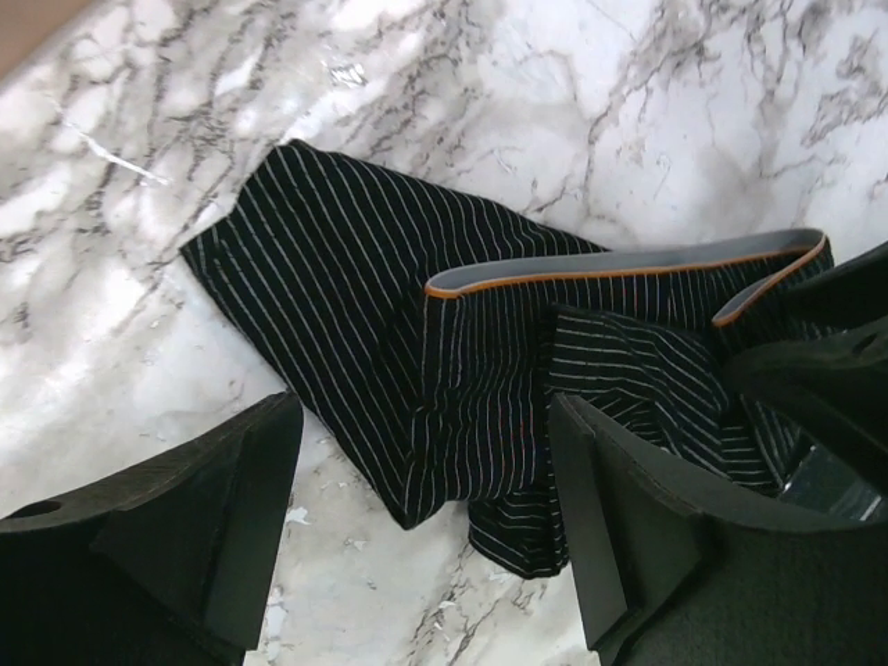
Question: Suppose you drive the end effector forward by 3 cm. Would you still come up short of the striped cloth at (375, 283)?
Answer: Yes

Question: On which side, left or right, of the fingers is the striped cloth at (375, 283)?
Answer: Left.

